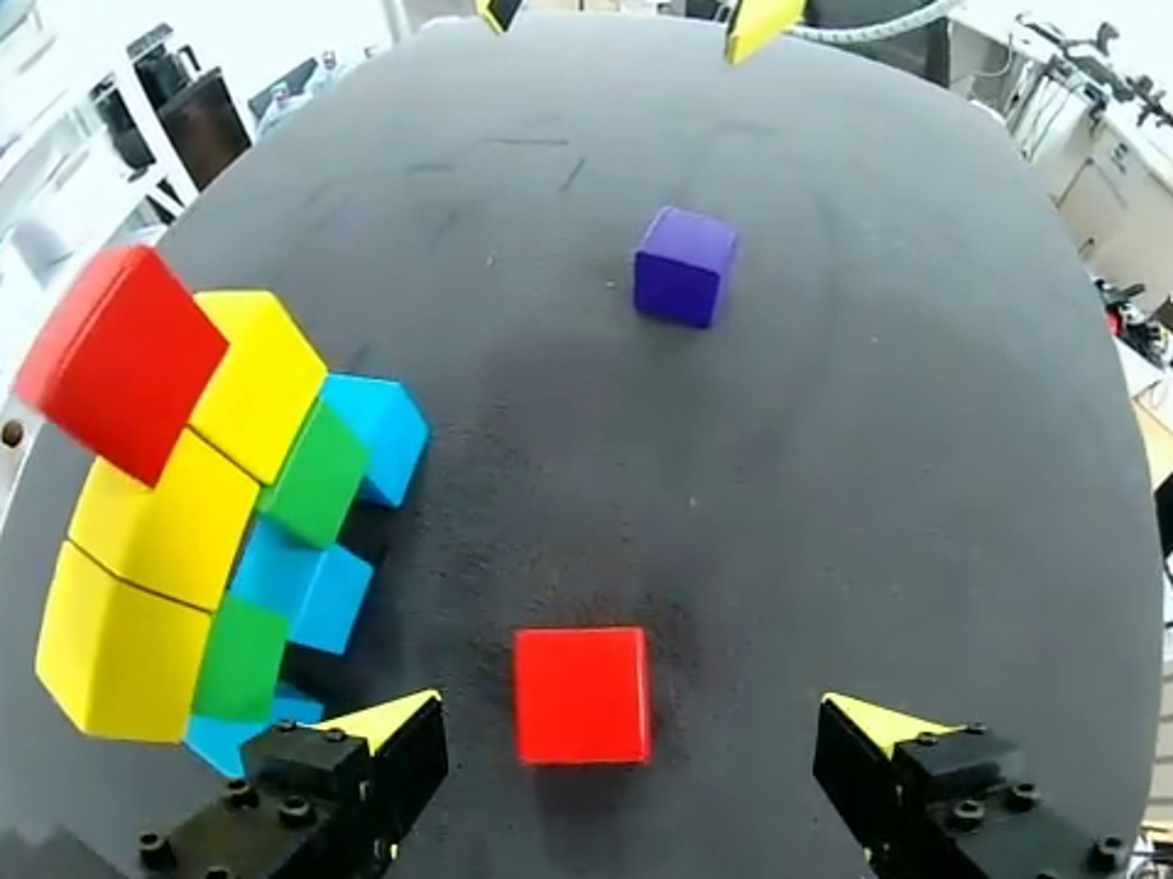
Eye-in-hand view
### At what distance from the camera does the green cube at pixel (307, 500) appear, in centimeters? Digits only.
10.5

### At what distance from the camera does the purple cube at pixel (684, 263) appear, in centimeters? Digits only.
15.9

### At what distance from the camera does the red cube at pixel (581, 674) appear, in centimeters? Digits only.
11.1

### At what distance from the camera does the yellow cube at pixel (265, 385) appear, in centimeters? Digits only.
8.2

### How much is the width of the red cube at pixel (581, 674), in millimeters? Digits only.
29

